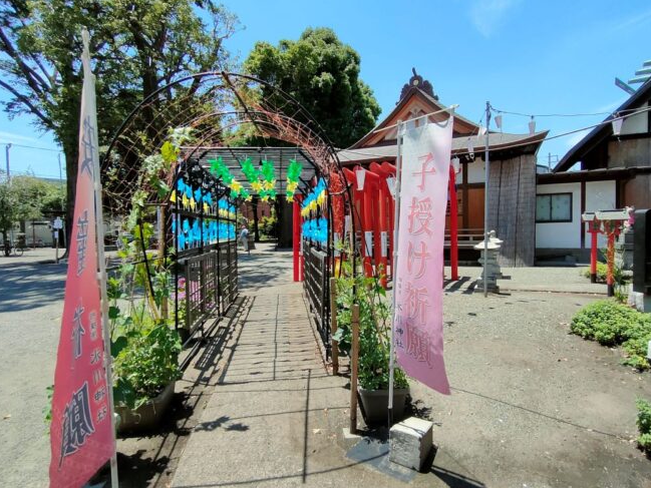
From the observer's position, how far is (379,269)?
4.34 meters

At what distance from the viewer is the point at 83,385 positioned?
230 cm

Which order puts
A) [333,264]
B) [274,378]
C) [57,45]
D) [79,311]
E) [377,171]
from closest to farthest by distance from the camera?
[79,311]
[274,378]
[333,264]
[377,171]
[57,45]

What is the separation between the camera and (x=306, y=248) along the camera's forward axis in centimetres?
981

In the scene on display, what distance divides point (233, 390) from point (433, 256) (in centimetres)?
293

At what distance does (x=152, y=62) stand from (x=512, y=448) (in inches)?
721

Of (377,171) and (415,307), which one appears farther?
(377,171)

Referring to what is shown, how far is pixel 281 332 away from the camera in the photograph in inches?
275

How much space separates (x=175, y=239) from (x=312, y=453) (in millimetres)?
3361

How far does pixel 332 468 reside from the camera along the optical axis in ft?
10.3

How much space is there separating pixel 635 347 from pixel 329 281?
13.9ft

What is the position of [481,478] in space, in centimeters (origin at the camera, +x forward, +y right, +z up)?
(301, 119, -179)

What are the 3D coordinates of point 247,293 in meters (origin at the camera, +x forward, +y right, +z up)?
(10.98, -2.15, -1.35)

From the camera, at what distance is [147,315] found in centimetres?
463

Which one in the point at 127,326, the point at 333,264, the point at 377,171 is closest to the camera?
the point at 127,326

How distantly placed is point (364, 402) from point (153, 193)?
150 inches

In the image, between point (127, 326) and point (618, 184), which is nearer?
point (127, 326)

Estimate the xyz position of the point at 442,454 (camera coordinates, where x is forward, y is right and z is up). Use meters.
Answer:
(3.33, 0.99, -1.77)

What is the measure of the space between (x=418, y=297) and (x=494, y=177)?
48.2 feet

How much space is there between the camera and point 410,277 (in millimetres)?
3289

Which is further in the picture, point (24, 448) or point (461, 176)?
point (461, 176)

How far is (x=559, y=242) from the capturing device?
16551mm

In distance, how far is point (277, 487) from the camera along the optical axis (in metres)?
2.93
